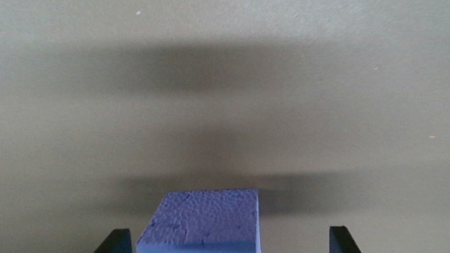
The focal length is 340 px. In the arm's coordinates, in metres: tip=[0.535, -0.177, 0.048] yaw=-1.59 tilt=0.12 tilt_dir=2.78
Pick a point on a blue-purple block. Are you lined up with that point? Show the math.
Blue-purple block: at (198, 247)
Spot straight below the gripper: (232, 221)
Offset right in the picture ~ -0.017 m
Offset up in the picture ~ -0.007 m
Picture right, in the arm's axes = (cos(yaw), sin(yaw)) = (cos(-1.59), sin(-1.59)) = (-0.019, -1.000)
Picture up, in the arm's axes = (-sin(yaw), cos(yaw)) = (1.000, -0.019)
Move = offset right * picture right + offset up * picture up = -0.017 * (-0.019, -1.000) + (-0.007) * (1.000, -0.019) = (-0.007, 0.017) m
Goal = tip + move = (0.535, -0.177) + (-0.007, 0.017) = (0.528, -0.160) m
Distance to move = sqrt((-0.007)**2 + 0.017**2) = 0.018 m
Lined up (within 0.02 m)? 0.018 < 0.02, so yes
